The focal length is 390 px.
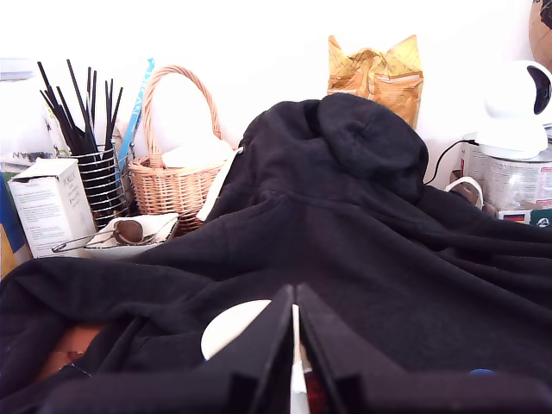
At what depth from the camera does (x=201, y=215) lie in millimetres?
533

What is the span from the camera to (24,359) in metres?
0.347

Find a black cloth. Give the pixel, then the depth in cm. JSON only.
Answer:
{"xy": [345, 250], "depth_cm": 48.0}

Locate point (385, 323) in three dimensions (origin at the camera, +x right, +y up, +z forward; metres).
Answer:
(0.104, -0.115, 0.380)

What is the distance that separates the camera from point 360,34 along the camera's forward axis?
0.655m

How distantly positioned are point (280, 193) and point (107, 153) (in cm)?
29.2

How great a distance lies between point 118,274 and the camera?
0.421 meters

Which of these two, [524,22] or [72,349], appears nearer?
[72,349]

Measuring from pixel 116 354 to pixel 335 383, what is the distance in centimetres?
31.5

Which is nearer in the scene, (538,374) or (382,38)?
(538,374)

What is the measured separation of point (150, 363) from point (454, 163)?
0.628 m

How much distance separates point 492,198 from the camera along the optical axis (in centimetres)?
55.5

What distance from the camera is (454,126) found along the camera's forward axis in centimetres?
71.2

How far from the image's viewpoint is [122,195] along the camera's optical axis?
2.104 ft

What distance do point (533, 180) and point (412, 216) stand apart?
0.164m

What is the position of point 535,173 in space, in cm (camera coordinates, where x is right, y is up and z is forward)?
(33.0, 4.1, 50.6)

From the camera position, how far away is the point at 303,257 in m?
0.490

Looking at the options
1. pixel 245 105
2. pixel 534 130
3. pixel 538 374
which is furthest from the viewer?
pixel 245 105
